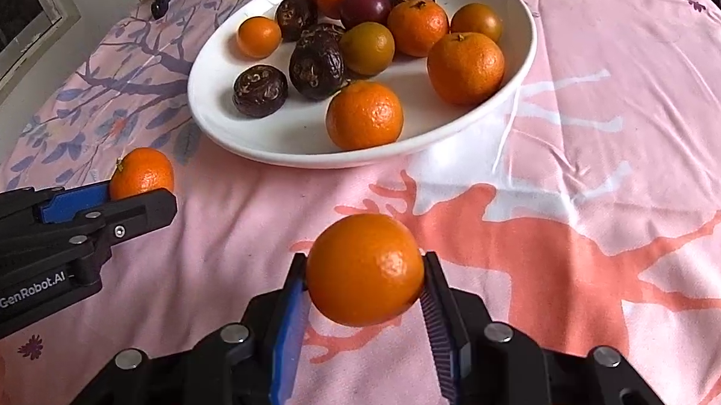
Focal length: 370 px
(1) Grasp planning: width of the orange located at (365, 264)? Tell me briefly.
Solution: About 35mm, judging by the image.
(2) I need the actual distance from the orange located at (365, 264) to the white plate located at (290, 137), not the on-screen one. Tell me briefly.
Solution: About 139mm apart.
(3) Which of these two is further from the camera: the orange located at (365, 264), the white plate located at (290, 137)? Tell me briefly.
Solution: The white plate lies farther out.
